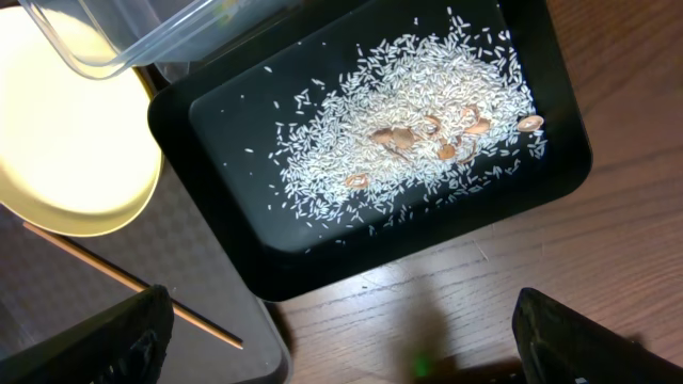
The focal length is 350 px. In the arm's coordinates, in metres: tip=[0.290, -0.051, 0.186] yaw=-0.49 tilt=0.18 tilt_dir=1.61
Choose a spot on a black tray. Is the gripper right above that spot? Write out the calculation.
Black tray: pixel (209, 123)
Going straight down, the gripper lands at: (361, 168)
Gap right in the picture ≈ -0.125 m
Gap up in the picture ≈ 0.034 m
Picture right, in the arm's axes = (cos(yaw), sin(yaw)) = (cos(-0.49), sin(-0.49)) = (0.882, -0.471)
Picture up, in the arm's axes = (-sin(yaw), cos(yaw)) = (0.471, 0.882)
Move = gap right × picture right + gap up × picture up = -0.125 × (0.882, -0.471) + 0.034 × (0.471, 0.882) = (-0.094, 0.089) m
Target = tip + move = (0.290, -0.051) + (-0.094, 0.089) = (0.196, 0.038) m
Length of the move = √((-0.094)² + 0.089²) = 0.129 m
Lined up (within 0.02 m)? 0.129 ≥ 0.02, so no
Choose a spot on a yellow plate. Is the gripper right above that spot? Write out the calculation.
Yellow plate: pixel (79, 148)
Going straight down, the gripper lands at: (361, 168)
Gap right in the picture ≈ -0.247 m
Gap up in the picture ≈ 0.011 m
Picture right, in the arm's axes = (cos(yaw), sin(yaw)) = (cos(-0.49), sin(-0.49)) = (0.882, -0.471)
Picture up, in the arm's axes = (-sin(yaw), cos(yaw)) = (0.471, 0.882)
Move = gap right × picture right + gap up × picture up = -0.247 × (0.882, -0.471) + 0.011 × (0.471, 0.882) = (-0.213, 0.126) m
Target = tip + move = (0.290, -0.051) + (-0.213, 0.126) = (0.077, 0.075) m
Length of the move = √((-0.213)² + 0.126²) = 0.247 m
Lined up (within 0.02 m)? 0.247 ≥ 0.02, so no
